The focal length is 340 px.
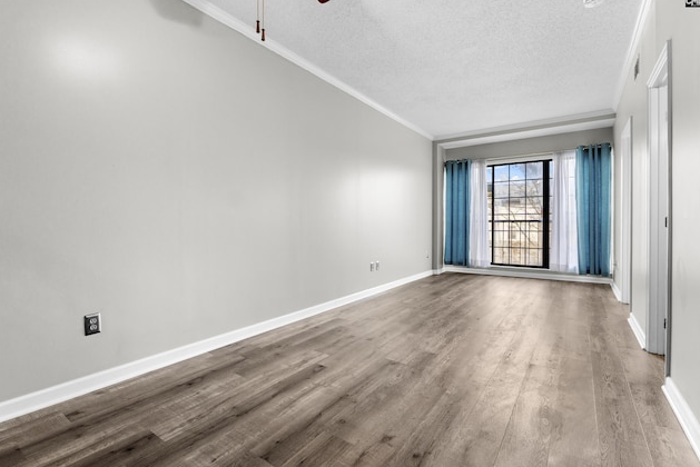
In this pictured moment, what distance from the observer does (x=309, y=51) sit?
344 centimetres

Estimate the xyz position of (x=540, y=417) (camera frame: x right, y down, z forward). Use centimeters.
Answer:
(98, 95, 177)

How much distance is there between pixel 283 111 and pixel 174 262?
1.77m

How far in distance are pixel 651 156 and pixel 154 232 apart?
366 centimetres

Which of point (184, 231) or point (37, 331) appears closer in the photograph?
point (37, 331)

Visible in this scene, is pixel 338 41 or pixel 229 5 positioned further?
pixel 338 41

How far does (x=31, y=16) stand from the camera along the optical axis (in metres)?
1.86

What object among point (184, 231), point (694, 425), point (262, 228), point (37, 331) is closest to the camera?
point (694, 425)

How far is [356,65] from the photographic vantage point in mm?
3737

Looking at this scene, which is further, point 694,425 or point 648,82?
point 648,82

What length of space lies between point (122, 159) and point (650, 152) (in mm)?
3738

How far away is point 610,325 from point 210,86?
4.26 m

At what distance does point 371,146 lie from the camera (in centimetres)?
481

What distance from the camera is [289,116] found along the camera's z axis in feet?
11.3

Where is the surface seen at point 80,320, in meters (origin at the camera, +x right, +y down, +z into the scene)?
(-1.61, 0.52, 2.06)

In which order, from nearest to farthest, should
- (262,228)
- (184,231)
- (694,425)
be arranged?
(694,425), (184,231), (262,228)

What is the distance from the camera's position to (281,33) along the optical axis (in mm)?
3127

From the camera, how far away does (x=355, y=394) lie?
6.70ft

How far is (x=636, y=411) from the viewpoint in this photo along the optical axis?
180cm

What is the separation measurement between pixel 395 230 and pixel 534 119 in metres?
2.98

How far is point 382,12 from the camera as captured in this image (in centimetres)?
280

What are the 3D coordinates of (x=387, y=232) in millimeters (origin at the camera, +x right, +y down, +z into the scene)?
(578, -8, 5235)

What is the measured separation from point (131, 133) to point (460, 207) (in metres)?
5.84
